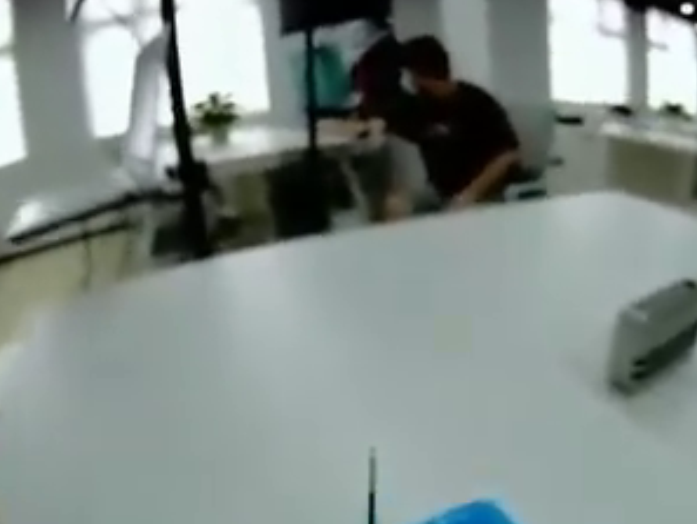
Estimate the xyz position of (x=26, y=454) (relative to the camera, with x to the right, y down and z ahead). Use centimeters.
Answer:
(-25.9, 14.5, 31.4)

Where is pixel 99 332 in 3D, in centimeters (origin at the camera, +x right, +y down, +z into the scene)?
(-28.6, 7.5, 51.4)

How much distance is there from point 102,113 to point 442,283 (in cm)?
384.2

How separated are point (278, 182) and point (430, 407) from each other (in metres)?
2.377

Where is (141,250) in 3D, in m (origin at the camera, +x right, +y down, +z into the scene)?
(-0.938, -0.068, 2.123)

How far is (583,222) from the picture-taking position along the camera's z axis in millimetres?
801

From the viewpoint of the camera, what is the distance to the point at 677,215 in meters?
0.847

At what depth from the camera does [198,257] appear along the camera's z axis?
2.981ft

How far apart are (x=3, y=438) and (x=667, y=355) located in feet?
1.870

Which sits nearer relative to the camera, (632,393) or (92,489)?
(92,489)

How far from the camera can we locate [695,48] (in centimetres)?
493.1

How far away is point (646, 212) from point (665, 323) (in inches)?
25.89

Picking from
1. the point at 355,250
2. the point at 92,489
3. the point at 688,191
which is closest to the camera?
the point at 92,489

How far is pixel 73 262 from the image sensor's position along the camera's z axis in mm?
3325

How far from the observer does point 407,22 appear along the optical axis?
413.6 centimetres

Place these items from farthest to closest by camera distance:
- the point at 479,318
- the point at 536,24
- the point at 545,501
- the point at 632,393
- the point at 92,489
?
the point at 536,24 → the point at 479,318 → the point at 632,393 → the point at 92,489 → the point at 545,501

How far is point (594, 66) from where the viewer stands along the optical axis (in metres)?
4.611

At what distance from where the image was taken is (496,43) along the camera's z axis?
3391 mm

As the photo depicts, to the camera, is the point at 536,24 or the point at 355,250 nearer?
the point at 355,250

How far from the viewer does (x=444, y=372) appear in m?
0.398

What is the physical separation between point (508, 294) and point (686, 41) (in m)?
6.818

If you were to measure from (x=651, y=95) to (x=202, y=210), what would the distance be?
19.774ft

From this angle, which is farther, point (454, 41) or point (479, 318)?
point (454, 41)
